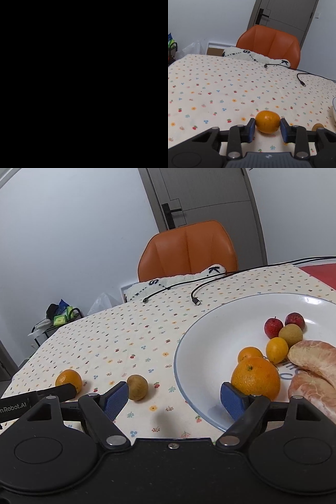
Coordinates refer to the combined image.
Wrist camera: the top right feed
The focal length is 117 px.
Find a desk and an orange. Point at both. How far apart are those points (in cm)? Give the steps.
Desk: at (207, 89), depth: about 21.9 cm
Orange: at (267, 121), depth: about 14.9 cm
Gap in the image plane: about 13.6 cm
Depth gap = 21.9 - 14.9 = 7.0 cm
Distance = sqrt(gap in the image plane^2 + depth gap^2) = sqrt(13.6^2 + 7.0^2) = 15.3 cm
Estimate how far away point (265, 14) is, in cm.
129.8
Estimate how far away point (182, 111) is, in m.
0.151
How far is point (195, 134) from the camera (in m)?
0.130
